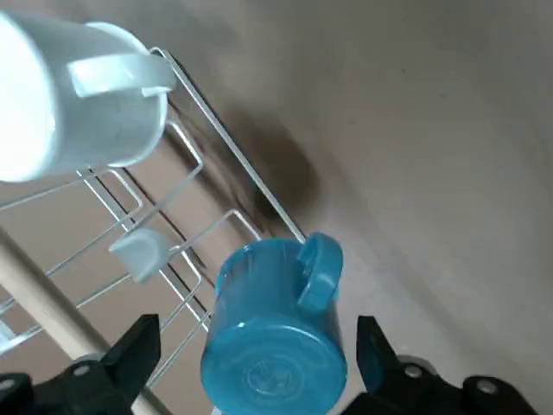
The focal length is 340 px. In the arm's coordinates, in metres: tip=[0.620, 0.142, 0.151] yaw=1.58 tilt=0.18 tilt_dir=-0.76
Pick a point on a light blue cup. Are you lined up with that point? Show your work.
Light blue cup: at (276, 338)
Where the gripper would land: (260, 321)
Gap right in the picture ≈ 0.010 m
Gap up in the picture ≈ 0.003 m
Picture right, in the arm's axes = (cos(yaw), sin(yaw)) = (cos(1.58), sin(1.58)) = (-0.009, 1.000)
Picture up, in the arm's axes = (-sin(yaw), cos(yaw)) = (-1.000, -0.009)
Move = gap right × picture right + gap up × picture up = 0.010 × (-0.009, 1.000) + 0.003 × (-1.000, -0.009) = (-0.003, 0.010) m
Goal = tip + move = (0.620, 0.142) + (-0.003, 0.010) = (0.617, 0.152) m
Length of the move = √((-0.003)² + 0.010²) = 0.010 m
Lined up (within 0.02 m)? 0.010 < 0.02, so yes
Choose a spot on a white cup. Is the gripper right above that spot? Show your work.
White cup: at (78, 96)
Where the gripper would land: (260, 321)
Gap right in the picture ≈ -0.066 m
Gap up in the picture ≈ 0.101 m
Picture right, in the arm's axes = (cos(yaw), sin(yaw)) = (cos(1.58), sin(1.58)) = (-0.009, 1.000)
Picture up, in the arm's axes = (-sin(yaw), cos(yaw)) = (-1.000, -0.009)
Move = gap right × picture right + gap up × picture up = -0.066 × (-0.009, 1.000) + 0.101 × (-1.000, -0.009) = (-0.100, -0.067) m
Goal = tip + move = (0.620, 0.142) + (-0.100, -0.067) = (0.520, 0.075) m
Length of the move = √((-0.100)² + (-0.067)²) = 0.120 m
Lined up (within 0.02 m)? 0.120 ≥ 0.02, so no
